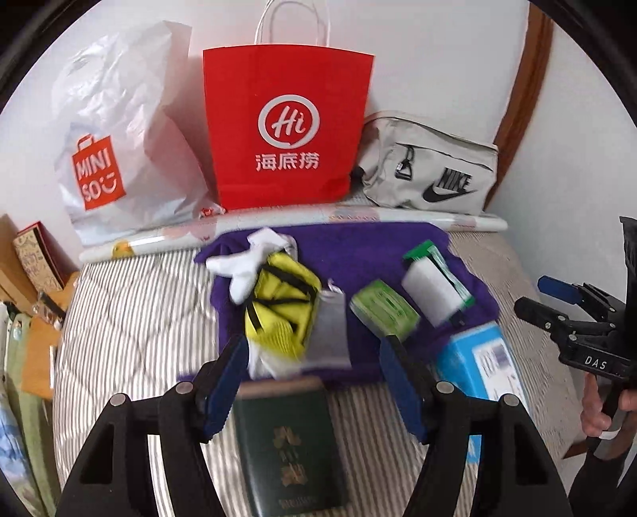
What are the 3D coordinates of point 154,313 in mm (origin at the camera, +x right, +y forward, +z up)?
(-209, 268, -49)

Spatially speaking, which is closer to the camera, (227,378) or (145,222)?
(227,378)

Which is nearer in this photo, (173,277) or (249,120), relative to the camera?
(249,120)

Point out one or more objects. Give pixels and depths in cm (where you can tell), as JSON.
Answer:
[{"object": "purple fluffy cloth", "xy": [358, 243], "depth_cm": 36.3}, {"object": "blue box", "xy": [478, 366], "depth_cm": 21.1}, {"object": "green wrapper", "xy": [420, 251]}, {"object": "yellow pouch", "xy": [283, 310], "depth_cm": 24.1}, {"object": "rolled paper tube", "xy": [295, 216], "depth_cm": 34.7}, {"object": "white Miniso bag", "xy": [116, 143]}]

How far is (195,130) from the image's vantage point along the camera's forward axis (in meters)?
0.29

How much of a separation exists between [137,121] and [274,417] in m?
0.35

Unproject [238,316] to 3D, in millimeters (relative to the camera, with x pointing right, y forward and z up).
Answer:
(-84, 259, -45)

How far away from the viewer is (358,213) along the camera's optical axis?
1.219 ft

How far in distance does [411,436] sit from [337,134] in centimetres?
41.4

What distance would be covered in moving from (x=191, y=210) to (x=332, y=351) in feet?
0.94

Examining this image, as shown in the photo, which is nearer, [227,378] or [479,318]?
[227,378]

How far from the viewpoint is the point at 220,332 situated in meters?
0.23

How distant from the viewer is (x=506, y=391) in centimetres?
19.1

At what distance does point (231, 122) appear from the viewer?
0.889ft

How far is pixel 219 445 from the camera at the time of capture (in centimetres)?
19.2

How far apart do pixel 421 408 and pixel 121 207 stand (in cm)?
37.5

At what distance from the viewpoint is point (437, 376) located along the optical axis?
26.2cm

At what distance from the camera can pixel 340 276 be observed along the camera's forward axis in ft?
1.09
